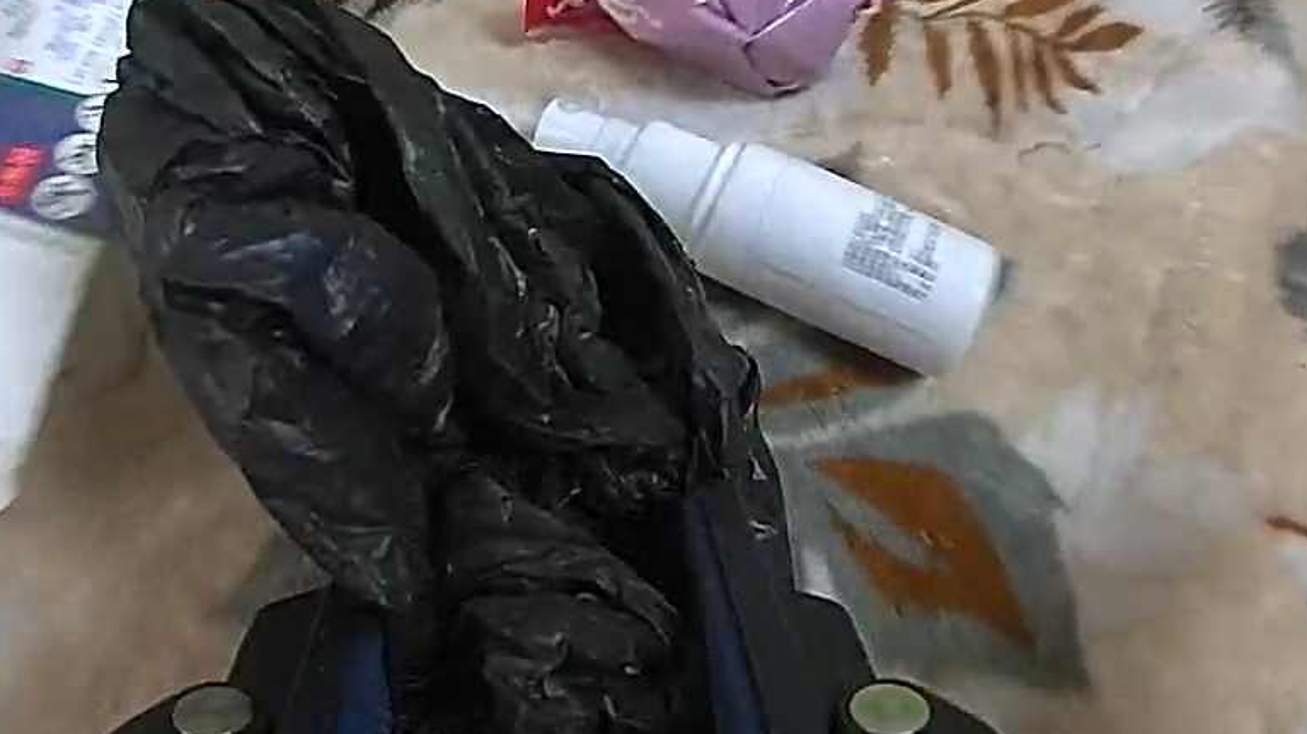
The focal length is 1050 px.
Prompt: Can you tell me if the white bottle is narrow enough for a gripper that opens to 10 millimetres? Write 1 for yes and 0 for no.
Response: 0

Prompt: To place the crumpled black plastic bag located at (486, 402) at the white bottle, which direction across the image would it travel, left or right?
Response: right

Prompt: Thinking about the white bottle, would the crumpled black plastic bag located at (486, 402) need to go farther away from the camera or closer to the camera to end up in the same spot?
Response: farther

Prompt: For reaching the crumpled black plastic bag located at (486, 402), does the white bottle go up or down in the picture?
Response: down

